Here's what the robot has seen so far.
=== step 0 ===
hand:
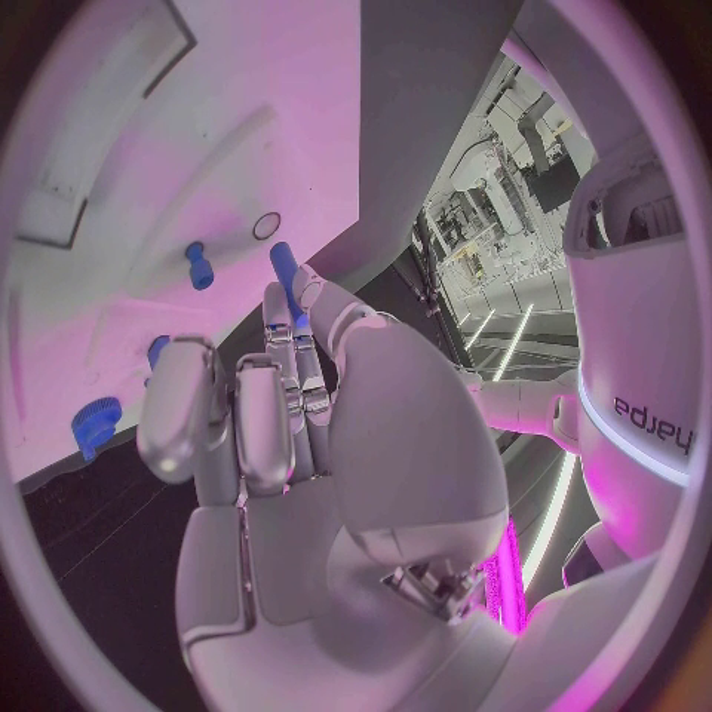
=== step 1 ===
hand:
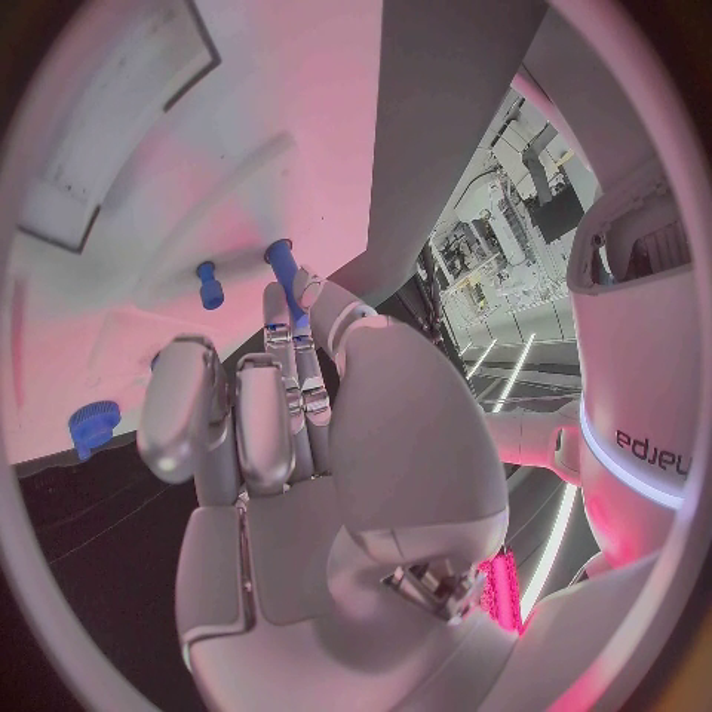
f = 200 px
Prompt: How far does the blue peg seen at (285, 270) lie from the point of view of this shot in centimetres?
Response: Roughly 11.9 centimeters.

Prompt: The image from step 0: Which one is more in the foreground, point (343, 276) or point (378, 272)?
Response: Point (343, 276) is closest.

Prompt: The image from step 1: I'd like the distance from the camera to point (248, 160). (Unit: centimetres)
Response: About 6.6 centimeters from the camera.

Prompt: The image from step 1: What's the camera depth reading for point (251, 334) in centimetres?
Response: Looks like 22.9 centimeters.

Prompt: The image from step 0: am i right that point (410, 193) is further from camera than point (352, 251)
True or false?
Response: False

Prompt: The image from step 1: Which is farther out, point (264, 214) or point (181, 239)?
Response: I think point (264, 214).

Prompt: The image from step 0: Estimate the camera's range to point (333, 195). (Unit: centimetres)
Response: Maybe 15.0 centimeters.

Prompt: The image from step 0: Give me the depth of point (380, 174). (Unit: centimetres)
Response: The camera is 16.4 centimeters from point (380, 174).

